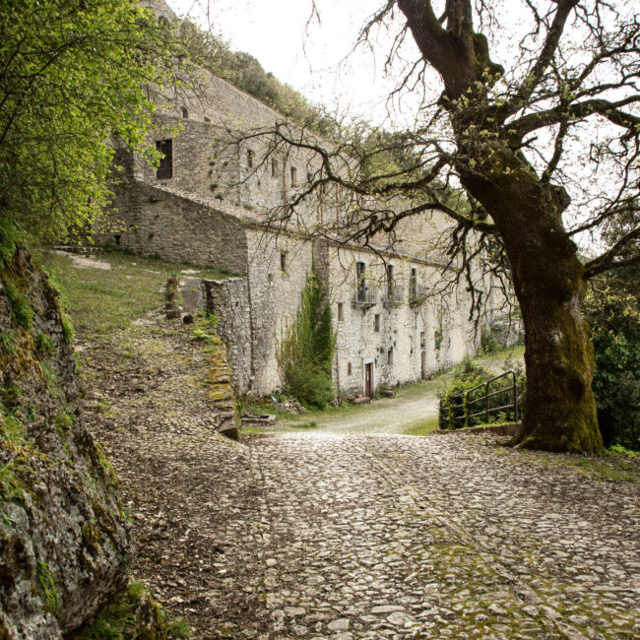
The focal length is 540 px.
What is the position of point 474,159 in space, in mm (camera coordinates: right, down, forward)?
(2284, -2386, 7965)

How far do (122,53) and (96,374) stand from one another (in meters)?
5.55

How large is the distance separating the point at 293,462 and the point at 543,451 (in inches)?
150

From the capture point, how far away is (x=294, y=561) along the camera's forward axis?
4.23 metres

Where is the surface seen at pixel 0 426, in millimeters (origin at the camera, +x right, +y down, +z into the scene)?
(-1471, 492, 2475)

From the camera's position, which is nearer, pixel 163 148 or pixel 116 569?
pixel 116 569

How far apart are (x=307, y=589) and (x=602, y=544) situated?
257 centimetres

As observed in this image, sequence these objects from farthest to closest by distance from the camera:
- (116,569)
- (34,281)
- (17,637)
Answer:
1. (34,281)
2. (116,569)
3. (17,637)

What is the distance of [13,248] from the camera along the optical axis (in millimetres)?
3496

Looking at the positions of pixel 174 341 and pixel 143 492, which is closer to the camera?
pixel 143 492

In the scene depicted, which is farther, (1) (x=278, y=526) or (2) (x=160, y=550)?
(1) (x=278, y=526)

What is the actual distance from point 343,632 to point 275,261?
60.8ft

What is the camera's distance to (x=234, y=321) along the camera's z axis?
1800 cm

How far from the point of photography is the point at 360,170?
9.18m

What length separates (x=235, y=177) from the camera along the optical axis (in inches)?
961

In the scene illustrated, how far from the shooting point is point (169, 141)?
81.0 feet

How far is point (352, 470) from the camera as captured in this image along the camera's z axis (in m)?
6.89

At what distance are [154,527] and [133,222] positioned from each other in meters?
18.8

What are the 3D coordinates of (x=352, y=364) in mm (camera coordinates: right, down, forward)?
(1501, 2101, 25203)

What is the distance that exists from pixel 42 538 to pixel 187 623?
4.51 ft

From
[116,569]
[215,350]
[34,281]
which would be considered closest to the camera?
[116,569]

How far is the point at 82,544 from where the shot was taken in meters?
2.60

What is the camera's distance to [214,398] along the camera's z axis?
359 inches
